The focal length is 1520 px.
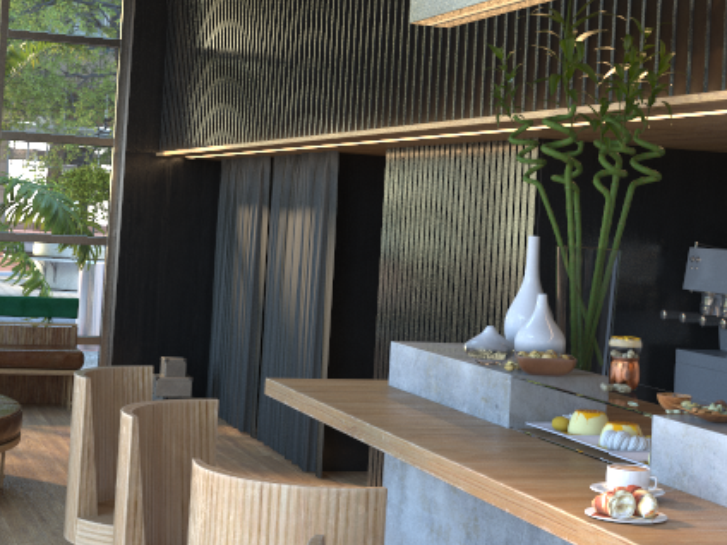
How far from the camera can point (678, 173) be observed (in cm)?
706

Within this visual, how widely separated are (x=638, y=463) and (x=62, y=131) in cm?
943

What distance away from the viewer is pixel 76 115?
1244 cm

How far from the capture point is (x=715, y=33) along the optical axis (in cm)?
452

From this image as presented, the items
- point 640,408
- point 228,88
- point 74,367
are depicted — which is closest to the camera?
point 640,408

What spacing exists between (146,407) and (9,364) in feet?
26.5

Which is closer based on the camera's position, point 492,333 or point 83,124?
point 492,333

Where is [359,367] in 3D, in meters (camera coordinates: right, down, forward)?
(-0.02, 0.60, 9.82)

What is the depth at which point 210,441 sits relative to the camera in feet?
13.5

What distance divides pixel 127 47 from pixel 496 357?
851 centimetres

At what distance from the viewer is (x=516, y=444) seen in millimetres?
4049

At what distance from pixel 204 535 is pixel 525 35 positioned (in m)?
3.31

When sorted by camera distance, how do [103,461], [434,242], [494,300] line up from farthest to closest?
[434,242] → [494,300] → [103,461]

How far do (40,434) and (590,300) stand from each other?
22.4ft

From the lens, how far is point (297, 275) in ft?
33.1

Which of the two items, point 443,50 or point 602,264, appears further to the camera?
point 443,50

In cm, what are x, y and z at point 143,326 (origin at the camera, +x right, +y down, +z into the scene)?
(-178, 43, 1248)

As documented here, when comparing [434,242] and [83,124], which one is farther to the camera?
[83,124]

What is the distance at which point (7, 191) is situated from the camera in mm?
12303

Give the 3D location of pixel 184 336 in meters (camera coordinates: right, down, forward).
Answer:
(-1.46, 0.52, 12.60)

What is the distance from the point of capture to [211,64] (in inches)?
428

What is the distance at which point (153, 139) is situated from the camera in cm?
1242

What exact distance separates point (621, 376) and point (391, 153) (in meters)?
4.71
